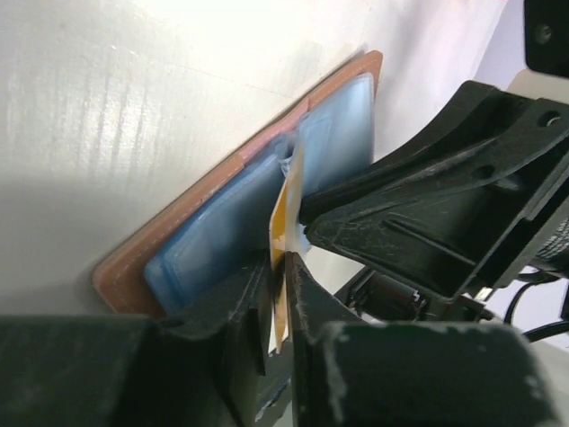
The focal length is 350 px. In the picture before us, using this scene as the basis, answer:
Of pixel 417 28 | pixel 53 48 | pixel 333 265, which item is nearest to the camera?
pixel 53 48

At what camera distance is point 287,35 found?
4.51 inches

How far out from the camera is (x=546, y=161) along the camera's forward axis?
14.7 centimetres

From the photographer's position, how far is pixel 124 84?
75 millimetres

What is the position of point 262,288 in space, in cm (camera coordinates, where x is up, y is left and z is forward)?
(-2.2, 0.7, 10.2)

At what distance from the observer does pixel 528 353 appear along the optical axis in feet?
0.111

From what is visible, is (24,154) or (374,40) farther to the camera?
(374,40)

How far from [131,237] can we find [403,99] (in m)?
0.238

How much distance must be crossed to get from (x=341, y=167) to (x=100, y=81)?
13.9cm

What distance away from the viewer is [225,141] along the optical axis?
0.362 feet

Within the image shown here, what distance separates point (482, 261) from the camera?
0.535 feet

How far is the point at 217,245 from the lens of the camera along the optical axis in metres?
0.125

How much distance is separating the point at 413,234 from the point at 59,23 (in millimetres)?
154

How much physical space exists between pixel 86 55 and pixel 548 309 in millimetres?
855

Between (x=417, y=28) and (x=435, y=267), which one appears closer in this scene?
(x=435, y=267)

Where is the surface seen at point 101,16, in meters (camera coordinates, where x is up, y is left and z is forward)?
(0.036, 0.034, 0.065)

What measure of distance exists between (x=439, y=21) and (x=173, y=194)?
0.858ft

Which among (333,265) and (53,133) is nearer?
(53,133)

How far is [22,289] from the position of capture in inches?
2.91

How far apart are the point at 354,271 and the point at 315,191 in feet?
0.792

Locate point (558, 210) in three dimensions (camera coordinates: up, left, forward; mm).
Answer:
(1, -124, 156)

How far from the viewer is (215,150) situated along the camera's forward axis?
4.27 inches

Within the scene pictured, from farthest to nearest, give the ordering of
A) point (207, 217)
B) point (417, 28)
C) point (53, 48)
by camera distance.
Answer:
1. point (417, 28)
2. point (207, 217)
3. point (53, 48)
